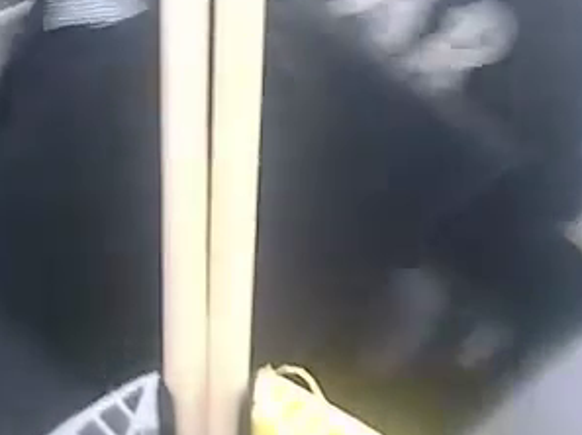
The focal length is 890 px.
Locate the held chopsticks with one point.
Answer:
(206, 77)

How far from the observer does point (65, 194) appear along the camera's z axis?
75.3 centimetres

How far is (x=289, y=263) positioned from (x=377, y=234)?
7.6 centimetres

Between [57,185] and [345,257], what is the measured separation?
0.829 ft

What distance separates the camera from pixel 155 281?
28.14 inches

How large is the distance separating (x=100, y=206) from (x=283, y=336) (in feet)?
0.62

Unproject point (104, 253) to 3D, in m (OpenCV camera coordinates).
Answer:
(-0.154, 0.030, 0.734)

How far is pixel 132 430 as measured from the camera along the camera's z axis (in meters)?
0.11

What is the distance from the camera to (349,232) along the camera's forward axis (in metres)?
0.72

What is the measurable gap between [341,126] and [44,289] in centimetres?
29.2

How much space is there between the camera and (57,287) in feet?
2.46

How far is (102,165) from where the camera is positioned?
0.74m

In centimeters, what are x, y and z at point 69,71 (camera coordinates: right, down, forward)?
(-18.9, -12.4, 75.9)

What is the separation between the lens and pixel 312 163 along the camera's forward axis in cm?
69.1

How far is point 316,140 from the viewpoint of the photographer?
682mm
